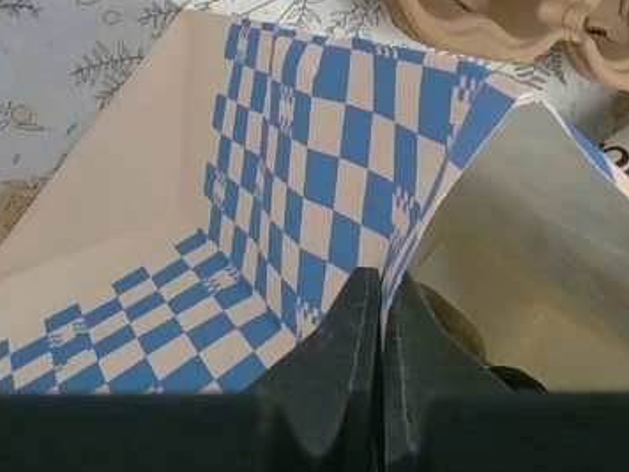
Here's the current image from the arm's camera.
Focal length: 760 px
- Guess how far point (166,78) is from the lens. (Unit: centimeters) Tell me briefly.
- The distance from the camera to point (166,78) is 33.4 cm.
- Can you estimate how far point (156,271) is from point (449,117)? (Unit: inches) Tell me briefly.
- The Euclidean distance from point (449,117) to point (156,271) measures 7.6 in.
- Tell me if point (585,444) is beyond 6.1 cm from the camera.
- Nope.
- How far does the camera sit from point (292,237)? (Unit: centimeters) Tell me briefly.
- The z-distance from the camera to point (292,237) is 21.6 cm.
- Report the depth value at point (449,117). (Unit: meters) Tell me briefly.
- Point (449,117) appears at a camera distance of 0.140 m.
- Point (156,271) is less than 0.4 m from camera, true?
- Yep.
